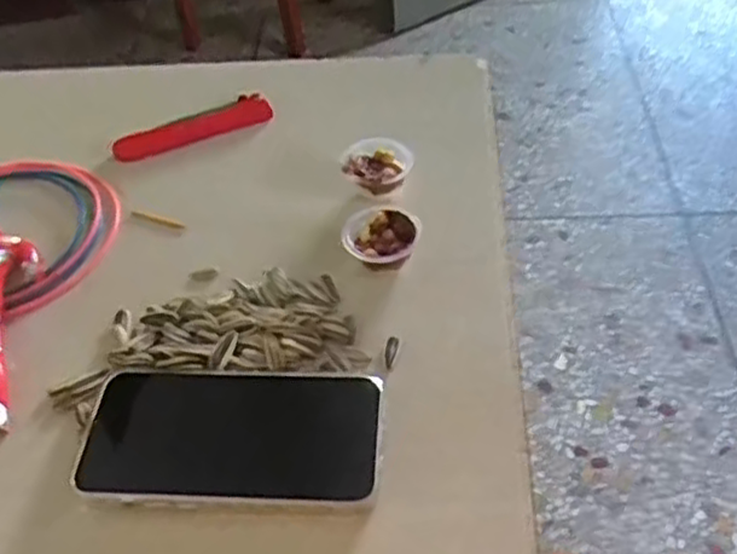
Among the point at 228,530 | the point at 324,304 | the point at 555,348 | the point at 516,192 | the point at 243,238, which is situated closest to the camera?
the point at 228,530

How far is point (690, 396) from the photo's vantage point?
1.174 m

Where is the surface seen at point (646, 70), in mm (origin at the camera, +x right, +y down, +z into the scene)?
(606, -448, 1677)

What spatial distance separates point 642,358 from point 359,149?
0.870m

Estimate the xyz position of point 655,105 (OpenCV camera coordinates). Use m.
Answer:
(0.594, -0.354, 1.595)

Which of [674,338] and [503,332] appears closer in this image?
[503,332]

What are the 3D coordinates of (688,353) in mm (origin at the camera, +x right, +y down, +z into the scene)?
(508, 122, 1225)

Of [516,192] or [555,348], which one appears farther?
[516,192]

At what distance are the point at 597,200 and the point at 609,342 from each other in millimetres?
335

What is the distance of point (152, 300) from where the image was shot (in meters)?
0.454

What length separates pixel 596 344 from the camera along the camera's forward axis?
4.044 ft

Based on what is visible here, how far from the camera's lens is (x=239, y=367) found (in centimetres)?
40.8

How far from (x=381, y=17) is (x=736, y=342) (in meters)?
0.930

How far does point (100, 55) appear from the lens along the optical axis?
1.816 m

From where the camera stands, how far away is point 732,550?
1.006 m

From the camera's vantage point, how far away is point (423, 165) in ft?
1.680

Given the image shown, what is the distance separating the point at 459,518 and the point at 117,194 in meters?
0.313

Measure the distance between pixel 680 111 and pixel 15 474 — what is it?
1.601m

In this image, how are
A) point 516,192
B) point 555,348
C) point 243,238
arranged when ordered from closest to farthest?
point 243,238, point 555,348, point 516,192

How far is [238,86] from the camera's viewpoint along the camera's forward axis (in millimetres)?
568

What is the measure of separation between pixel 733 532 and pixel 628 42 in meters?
1.060

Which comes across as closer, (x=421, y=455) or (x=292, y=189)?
(x=421, y=455)

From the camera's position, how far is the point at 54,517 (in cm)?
36.3
